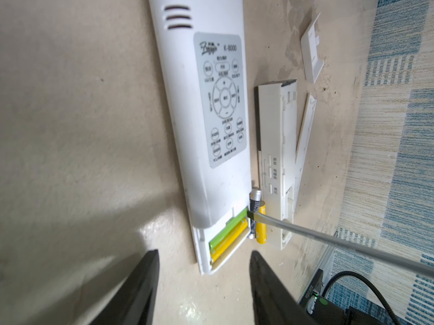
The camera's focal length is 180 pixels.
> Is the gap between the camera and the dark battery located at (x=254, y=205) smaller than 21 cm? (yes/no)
yes
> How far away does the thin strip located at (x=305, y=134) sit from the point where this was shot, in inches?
around 10 in
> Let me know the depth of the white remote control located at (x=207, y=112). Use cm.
around 9 cm
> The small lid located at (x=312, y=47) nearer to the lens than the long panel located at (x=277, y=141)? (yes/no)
no
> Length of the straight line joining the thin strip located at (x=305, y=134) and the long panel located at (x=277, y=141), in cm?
around 12 cm
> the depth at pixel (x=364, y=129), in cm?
around 59 cm
